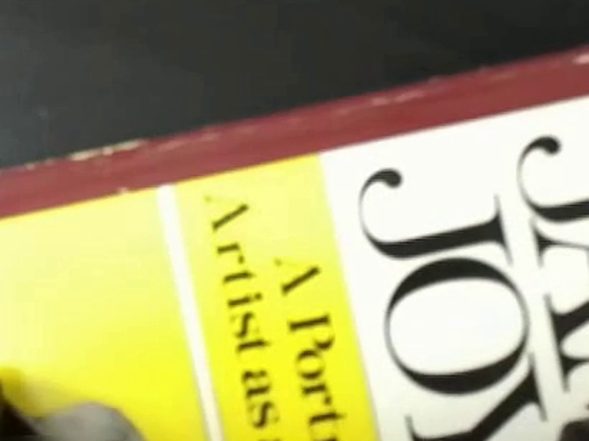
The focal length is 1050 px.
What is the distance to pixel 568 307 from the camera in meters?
0.159

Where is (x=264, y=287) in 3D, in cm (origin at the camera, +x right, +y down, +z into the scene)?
(-0.4, 1.0, 15.3)

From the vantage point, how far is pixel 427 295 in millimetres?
156

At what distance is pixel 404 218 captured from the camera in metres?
0.156

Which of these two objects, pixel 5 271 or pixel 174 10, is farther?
pixel 174 10

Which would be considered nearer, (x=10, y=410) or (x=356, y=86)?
(x=10, y=410)

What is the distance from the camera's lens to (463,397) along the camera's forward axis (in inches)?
6.13

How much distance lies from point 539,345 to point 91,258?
0.211ft

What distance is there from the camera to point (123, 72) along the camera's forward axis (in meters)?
0.168

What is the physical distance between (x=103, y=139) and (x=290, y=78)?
0.031 m

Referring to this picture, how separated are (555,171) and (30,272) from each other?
75mm

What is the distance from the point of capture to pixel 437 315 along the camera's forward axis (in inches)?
6.13

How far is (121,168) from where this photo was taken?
0.152 m

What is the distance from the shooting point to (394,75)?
0.173 m

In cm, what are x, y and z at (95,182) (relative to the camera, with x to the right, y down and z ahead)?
(-2.9, -0.6, 15.1)

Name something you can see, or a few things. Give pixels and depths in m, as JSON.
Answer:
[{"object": "book", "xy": [58, 262], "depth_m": 0.149}]

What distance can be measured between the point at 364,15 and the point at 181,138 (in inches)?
1.52
